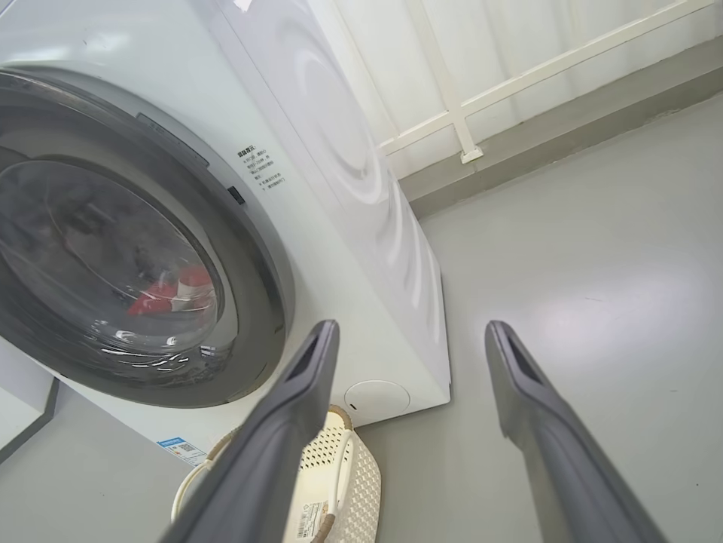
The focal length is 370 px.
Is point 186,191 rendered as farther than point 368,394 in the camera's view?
No

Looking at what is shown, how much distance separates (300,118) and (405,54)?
2.659ft

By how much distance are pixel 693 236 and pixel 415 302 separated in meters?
0.52

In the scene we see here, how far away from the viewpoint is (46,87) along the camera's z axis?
338mm

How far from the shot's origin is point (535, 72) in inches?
40.40

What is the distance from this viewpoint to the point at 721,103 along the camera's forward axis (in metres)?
0.81

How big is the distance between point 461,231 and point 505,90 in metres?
0.45

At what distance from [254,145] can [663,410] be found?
1.945 ft

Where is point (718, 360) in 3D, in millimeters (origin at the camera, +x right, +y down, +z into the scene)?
(479, 120, 446)

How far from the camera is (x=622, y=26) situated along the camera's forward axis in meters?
0.98

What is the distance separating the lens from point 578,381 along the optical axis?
53.4 centimetres

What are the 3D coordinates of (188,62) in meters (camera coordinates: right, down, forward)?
(-0.159, -0.193, 0.352)

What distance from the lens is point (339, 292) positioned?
490 millimetres

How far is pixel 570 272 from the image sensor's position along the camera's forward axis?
700mm

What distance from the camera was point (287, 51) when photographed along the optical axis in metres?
0.48

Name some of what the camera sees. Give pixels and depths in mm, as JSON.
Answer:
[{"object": "washing machine", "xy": [361, 189], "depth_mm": 568}]

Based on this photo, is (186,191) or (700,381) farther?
(700,381)

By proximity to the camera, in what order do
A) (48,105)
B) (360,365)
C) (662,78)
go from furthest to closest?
(662,78) → (360,365) → (48,105)
